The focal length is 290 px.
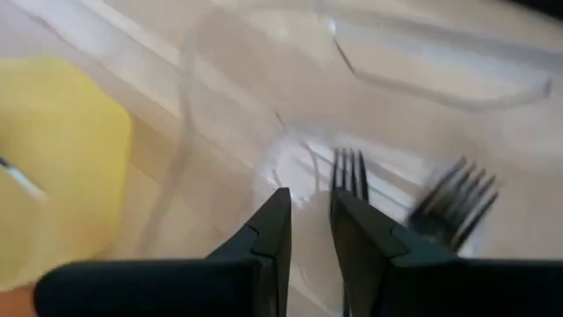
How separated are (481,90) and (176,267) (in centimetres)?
21.6

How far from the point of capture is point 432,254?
0.061 m

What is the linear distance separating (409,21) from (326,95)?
0.079 meters

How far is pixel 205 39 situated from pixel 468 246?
23.1cm

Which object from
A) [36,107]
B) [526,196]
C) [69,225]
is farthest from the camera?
[36,107]

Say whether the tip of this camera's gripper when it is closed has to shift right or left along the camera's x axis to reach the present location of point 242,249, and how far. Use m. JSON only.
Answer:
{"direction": "left", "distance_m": 0.019}

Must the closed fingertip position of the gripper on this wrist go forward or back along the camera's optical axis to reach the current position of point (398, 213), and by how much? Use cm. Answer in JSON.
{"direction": "forward", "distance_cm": 6.8}

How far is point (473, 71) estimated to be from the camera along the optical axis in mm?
188

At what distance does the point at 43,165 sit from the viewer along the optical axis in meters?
0.225

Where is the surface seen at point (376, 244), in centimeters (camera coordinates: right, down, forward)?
(2.2, 1.9, 6.6)

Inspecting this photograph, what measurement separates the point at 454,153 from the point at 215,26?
0.195m

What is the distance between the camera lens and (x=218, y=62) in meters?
0.218

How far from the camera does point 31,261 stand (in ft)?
0.693

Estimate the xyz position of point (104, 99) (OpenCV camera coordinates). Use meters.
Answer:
(-0.141, -0.048, 0.227)

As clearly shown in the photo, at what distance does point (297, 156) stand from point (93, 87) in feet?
0.581

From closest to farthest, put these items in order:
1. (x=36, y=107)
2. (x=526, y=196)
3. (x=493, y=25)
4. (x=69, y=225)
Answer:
(x=526, y=196), (x=493, y=25), (x=69, y=225), (x=36, y=107)

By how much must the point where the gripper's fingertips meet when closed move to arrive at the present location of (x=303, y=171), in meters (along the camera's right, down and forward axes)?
(0.005, -0.011, 0.084)

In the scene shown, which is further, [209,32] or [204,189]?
[209,32]

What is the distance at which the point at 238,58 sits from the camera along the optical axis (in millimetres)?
216

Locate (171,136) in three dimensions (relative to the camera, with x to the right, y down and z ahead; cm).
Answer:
(-8.2, -1.8, 21.5)

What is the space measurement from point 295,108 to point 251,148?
0.042m

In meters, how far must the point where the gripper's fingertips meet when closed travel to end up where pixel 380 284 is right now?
0.048

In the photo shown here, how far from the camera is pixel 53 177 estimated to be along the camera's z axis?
0.221m

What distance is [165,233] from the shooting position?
0.202 m

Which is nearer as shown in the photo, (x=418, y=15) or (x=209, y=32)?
(x=418, y=15)

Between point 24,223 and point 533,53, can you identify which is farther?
point 24,223

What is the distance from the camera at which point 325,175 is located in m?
0.190
